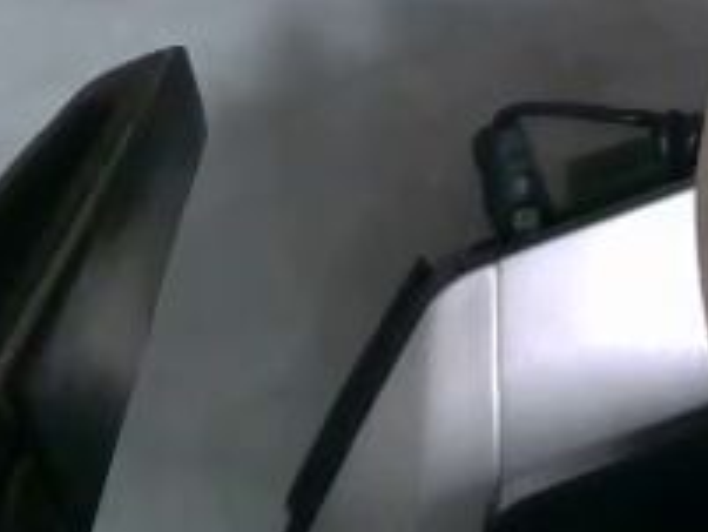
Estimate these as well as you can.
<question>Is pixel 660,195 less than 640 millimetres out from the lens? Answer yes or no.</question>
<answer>yes</answer>
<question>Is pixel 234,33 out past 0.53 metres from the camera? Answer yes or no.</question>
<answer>yes</answer>
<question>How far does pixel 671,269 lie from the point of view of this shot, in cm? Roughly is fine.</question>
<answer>45 centimetres</answer>
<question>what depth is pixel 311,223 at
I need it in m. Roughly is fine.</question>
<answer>0.68 metres</answer>
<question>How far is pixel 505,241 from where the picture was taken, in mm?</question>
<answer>461 millimetres</answer>
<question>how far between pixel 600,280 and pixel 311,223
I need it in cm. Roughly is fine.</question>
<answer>27 centimetres</answer>
